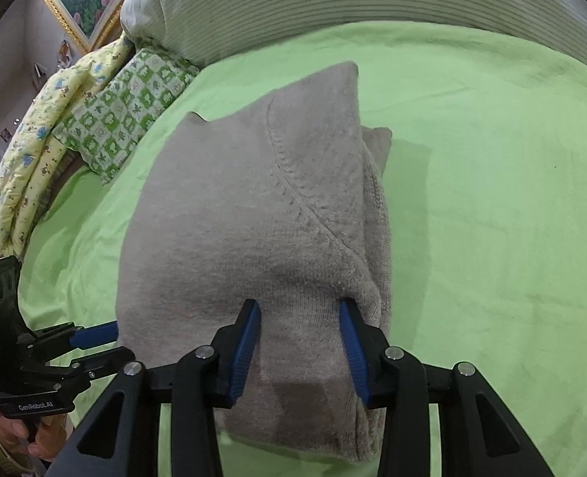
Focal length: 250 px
camera-to-pixel (314,207) distance - 12.2 cm
camera-to-pixel (464,316) distance - 11.2 cm
camera-to-pixel (390,131) distance - 17.9 cm
camera-to-pixel (429,308) distance - 12.3 cm
